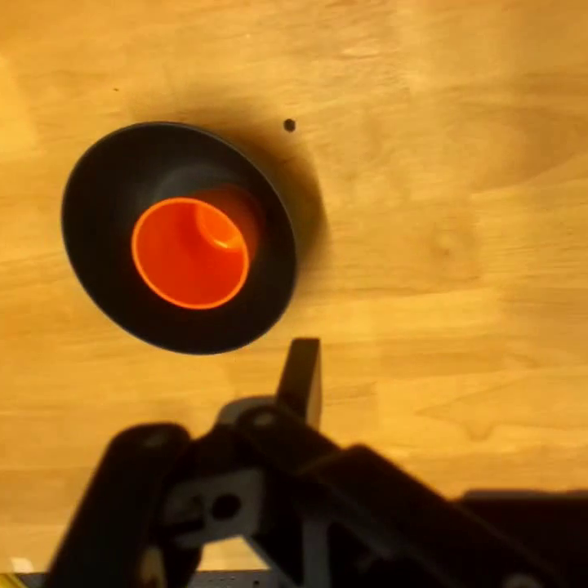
the bowl @ 103,220 width: 17 cm
sensor-to-cup @ 179,263 distance: 45 cm
measured depth of the bowl @ 103,220: 45 cm
